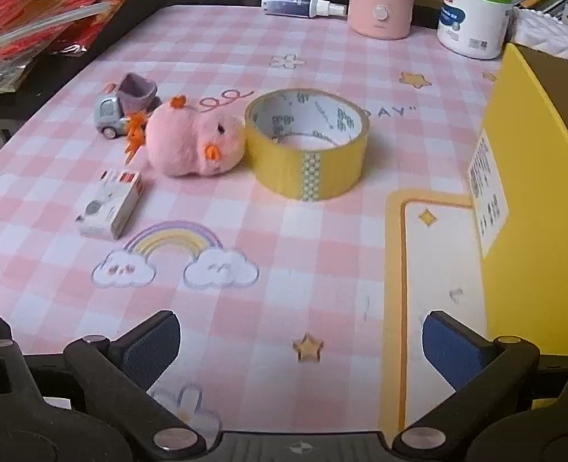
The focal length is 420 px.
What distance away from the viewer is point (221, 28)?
0.512m

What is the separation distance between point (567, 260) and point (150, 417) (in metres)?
0.163

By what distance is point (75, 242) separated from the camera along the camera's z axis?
0.269 m

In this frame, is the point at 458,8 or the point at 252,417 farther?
the point at 458,8

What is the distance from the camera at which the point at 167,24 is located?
1.745 ft

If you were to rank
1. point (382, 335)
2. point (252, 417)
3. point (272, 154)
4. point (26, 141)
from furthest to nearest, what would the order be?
1. point (26, 141)
2. point (272, 154)
3. point (382, 335)
4. point (252, 417)

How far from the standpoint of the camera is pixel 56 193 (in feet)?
0.993

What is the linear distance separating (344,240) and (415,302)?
0.062 metres

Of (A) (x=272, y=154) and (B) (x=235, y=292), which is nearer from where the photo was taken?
(B) (x=235, y=292)

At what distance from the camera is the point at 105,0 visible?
18.16 inches

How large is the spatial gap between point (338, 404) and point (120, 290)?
14.4 centimetres

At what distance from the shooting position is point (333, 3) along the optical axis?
522mm

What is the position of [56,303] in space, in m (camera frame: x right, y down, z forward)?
(-0.144, 0.046, 0.237)

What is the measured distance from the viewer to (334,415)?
0.198 metres

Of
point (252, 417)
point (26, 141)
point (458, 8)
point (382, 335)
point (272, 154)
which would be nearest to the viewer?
point (252, 417)

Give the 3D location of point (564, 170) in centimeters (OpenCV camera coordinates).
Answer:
(12.5, -2.6, 15.8)

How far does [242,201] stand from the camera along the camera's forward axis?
29.7 cm

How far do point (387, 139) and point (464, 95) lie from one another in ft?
0.452

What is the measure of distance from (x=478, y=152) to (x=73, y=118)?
36.9 centimetres

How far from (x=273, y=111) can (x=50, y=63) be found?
0.998 feet

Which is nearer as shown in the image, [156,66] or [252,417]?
[252,417]

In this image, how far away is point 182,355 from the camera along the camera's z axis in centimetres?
21.9

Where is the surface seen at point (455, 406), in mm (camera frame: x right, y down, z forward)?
(29, 31, 65)
